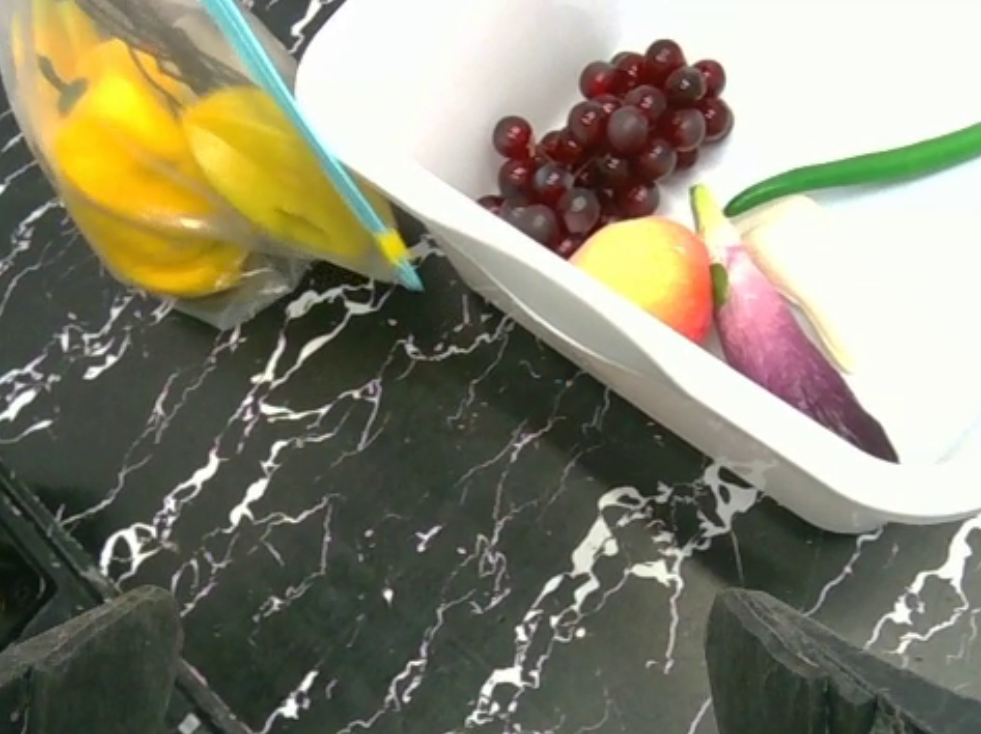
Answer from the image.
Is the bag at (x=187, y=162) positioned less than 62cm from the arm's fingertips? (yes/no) yes
